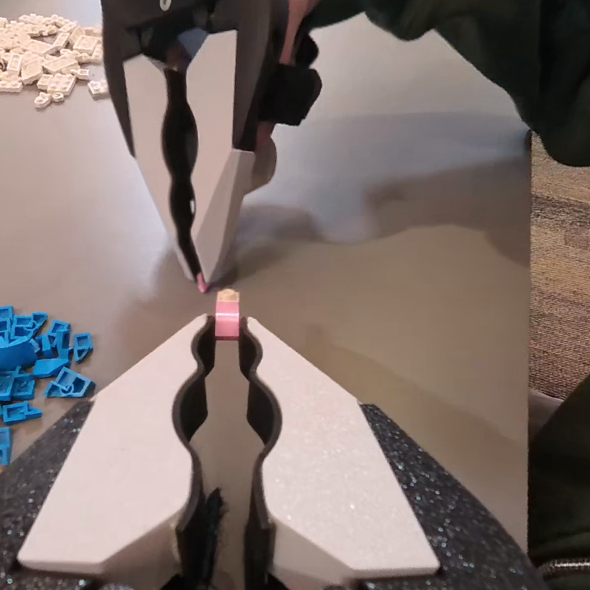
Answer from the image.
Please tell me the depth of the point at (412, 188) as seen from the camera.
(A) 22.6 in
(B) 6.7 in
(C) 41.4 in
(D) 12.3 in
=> D
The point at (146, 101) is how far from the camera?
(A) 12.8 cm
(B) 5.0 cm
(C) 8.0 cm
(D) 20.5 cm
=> D
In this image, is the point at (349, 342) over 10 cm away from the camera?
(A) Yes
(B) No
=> A
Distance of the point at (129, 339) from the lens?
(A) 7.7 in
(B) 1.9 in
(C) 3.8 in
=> A
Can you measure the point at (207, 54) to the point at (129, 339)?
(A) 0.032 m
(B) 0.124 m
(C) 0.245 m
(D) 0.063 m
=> B
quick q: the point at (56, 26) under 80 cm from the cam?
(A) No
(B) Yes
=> B
